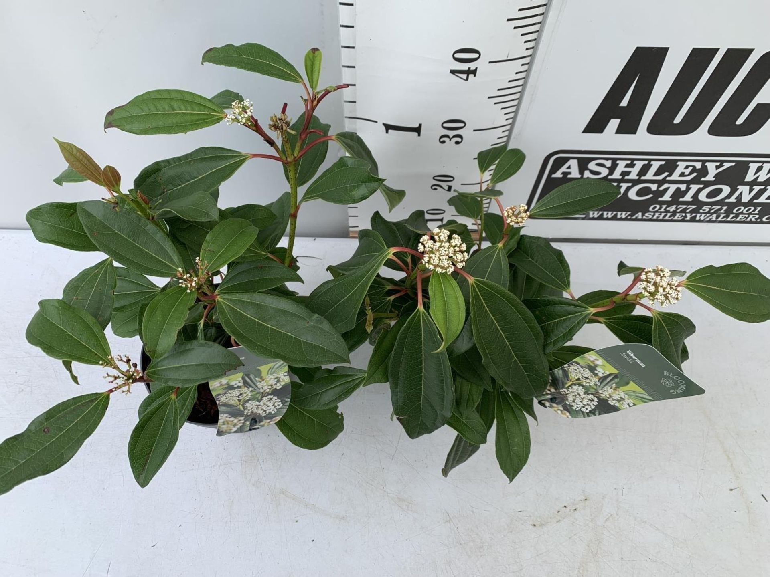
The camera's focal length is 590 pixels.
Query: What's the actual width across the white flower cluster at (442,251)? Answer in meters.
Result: Around 0.038 metres, I'd say.
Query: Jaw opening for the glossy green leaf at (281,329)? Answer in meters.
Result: It's about 0.044 metres across.
